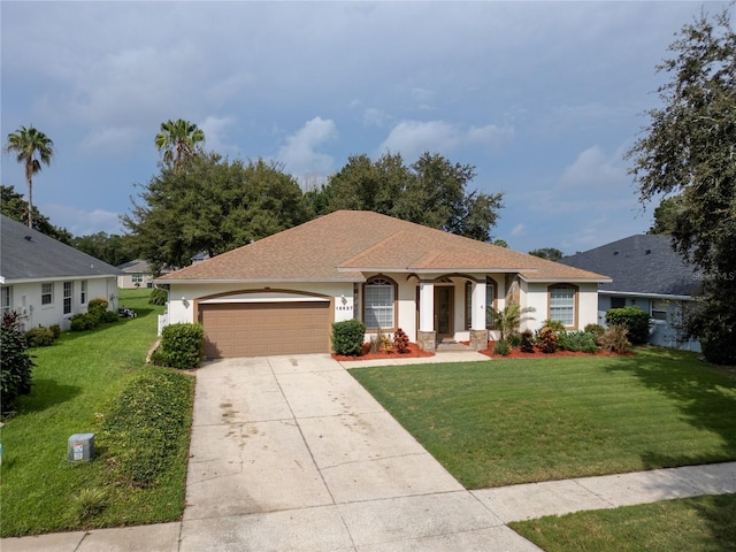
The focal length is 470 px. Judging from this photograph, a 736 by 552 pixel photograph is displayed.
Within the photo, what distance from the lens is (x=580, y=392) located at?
1176 centimetres

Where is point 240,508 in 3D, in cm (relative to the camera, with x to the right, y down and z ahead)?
(-170, 311, 623)

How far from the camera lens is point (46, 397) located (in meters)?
10.4

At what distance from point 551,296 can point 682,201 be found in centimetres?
840

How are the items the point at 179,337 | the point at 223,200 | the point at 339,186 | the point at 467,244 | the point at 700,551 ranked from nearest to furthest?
the point at 700,551
the point at 179,337
the point at 467,244
the point at 223,200
the point at 339,186

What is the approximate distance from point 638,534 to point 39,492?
7763 millimetres

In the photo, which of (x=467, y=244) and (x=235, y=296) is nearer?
(x=235, y=296)

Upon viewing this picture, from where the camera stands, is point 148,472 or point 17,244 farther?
point 17,244

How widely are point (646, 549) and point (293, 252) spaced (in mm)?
15283

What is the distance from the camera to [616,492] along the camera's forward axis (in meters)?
6.88

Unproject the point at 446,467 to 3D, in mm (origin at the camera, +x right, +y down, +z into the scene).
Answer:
(1296, 3150, 7680)

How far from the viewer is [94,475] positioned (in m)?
6.84

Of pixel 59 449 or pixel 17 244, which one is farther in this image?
pixel 17 244

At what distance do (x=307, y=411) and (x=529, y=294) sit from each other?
11.6 meters

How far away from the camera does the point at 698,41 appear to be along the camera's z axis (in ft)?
36.3

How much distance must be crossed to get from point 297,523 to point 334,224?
17391mm

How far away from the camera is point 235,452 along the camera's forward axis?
816 centimetres

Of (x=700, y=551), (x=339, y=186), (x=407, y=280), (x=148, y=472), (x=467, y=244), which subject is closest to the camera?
(x=700, y=551)

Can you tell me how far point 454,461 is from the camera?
25.8ft

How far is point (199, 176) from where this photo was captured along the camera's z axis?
28.5 m

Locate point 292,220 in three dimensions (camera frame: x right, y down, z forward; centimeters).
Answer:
(-507, -375, 3142)

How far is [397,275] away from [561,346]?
6906mm

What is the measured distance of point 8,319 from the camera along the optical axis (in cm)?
1398
